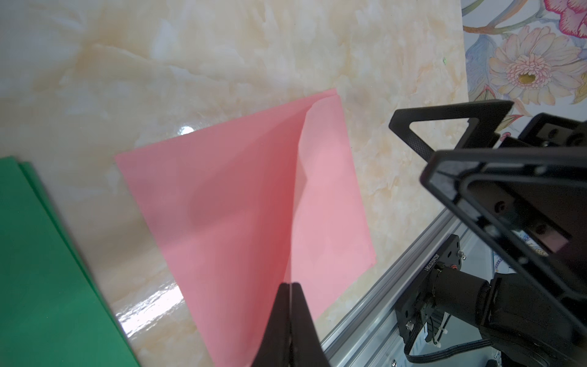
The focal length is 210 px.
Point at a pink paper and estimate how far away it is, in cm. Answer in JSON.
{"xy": [245, 190], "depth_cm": 16.2}
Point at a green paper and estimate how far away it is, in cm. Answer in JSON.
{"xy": [60, 328], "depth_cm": 10.8}
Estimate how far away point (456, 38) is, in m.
0.359
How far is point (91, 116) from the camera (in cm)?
11.2
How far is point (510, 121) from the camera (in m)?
0.426
